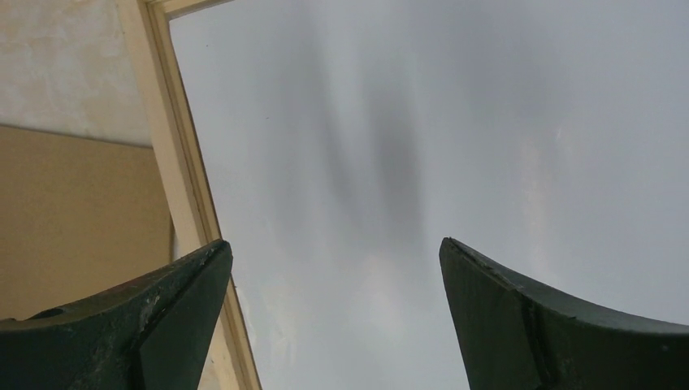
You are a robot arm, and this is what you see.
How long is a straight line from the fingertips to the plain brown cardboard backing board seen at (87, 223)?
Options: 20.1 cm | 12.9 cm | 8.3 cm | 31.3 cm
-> 20.1 cm
